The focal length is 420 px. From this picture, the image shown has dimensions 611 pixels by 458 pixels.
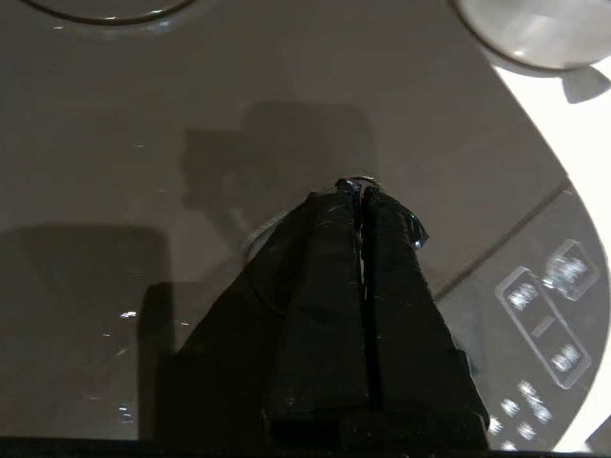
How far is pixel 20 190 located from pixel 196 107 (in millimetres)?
68

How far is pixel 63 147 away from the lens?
0.493 ft

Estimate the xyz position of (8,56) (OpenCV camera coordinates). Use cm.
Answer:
(-11.0, -6.4, 15.6)

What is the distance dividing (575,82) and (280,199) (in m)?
0.524

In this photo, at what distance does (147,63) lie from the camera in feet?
0.533

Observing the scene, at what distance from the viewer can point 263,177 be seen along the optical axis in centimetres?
15.7

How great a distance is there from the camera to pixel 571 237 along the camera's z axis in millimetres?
174

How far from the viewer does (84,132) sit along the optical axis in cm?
15.2

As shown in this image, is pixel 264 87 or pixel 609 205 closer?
pixel 264 87

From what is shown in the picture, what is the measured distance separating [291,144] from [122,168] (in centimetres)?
6.3

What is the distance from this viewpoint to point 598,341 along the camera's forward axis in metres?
0.160

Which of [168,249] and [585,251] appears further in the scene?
[585,251]

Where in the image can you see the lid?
(111, 7)

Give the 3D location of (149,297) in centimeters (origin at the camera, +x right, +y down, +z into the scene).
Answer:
(-5.3, 2.3, 14.1)

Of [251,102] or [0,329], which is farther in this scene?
[251,102]

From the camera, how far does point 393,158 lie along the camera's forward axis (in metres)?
0.169

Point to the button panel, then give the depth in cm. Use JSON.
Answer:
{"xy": [545, 317], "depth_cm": 15.8}

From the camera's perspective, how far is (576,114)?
0.493m
